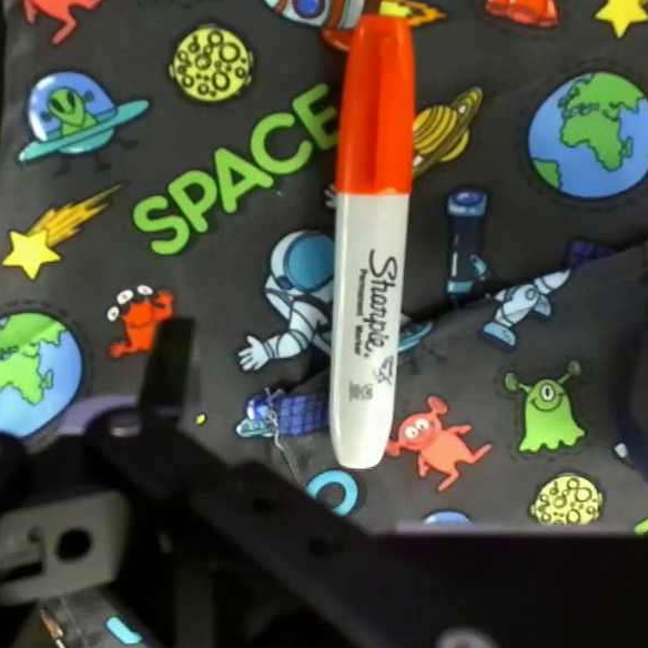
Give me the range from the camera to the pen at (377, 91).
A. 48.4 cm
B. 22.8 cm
B
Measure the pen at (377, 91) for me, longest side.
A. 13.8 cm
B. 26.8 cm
A
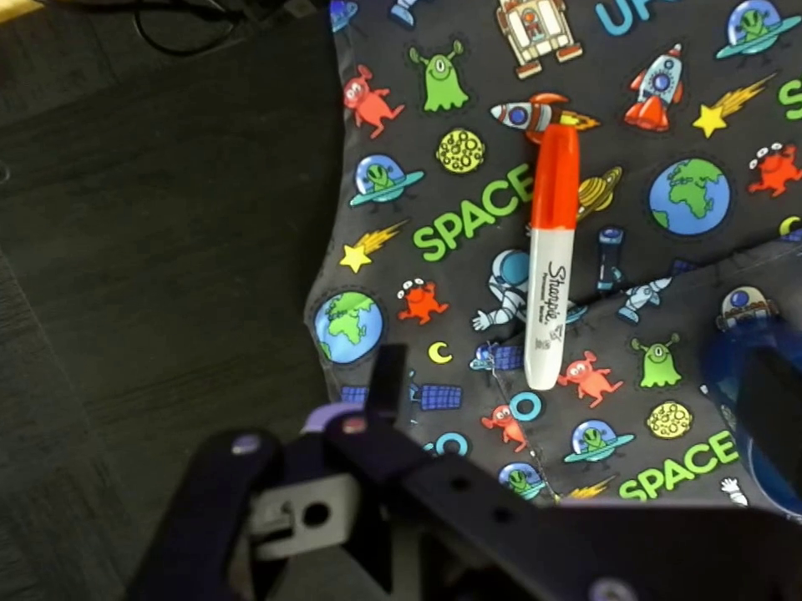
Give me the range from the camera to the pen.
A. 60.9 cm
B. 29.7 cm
B
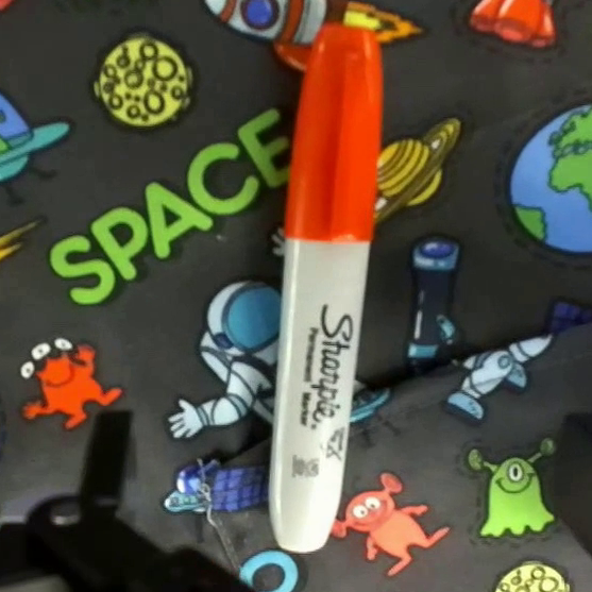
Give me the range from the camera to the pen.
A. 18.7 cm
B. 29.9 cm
A
